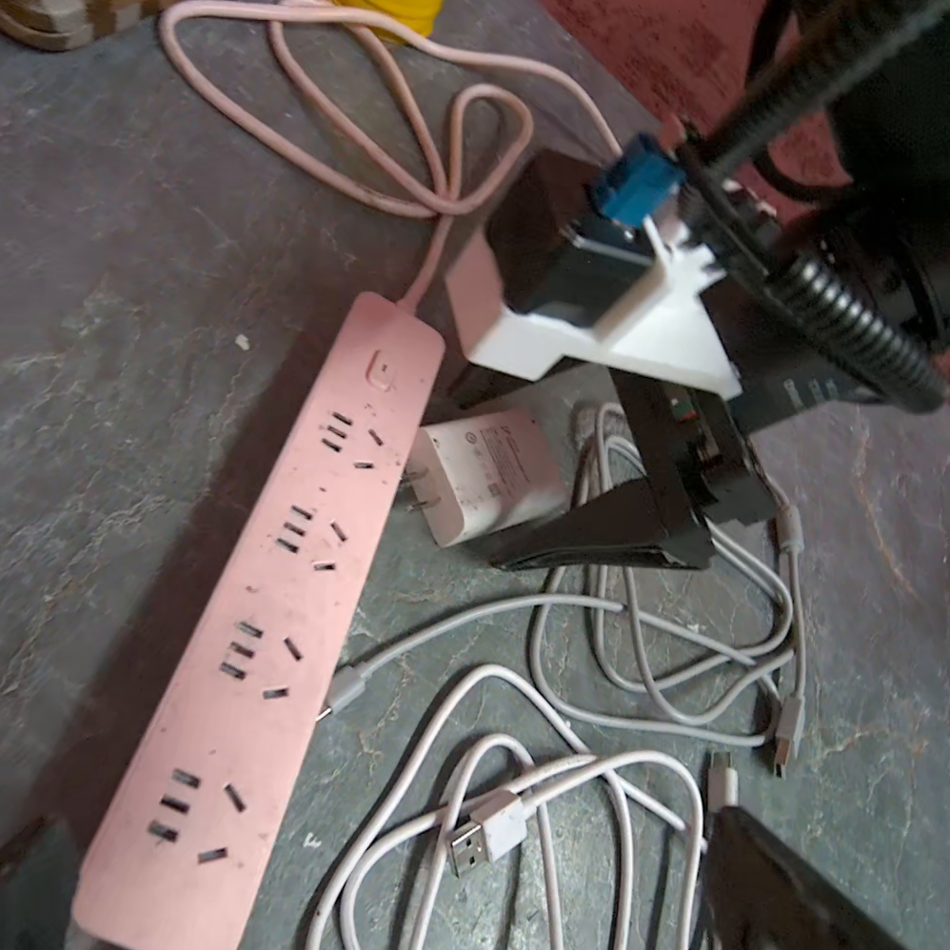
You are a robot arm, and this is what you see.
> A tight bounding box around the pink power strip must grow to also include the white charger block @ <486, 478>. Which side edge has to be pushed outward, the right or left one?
Right.
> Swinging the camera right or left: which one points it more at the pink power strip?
Left.
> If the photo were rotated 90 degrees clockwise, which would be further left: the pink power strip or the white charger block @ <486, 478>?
The pink power strip.
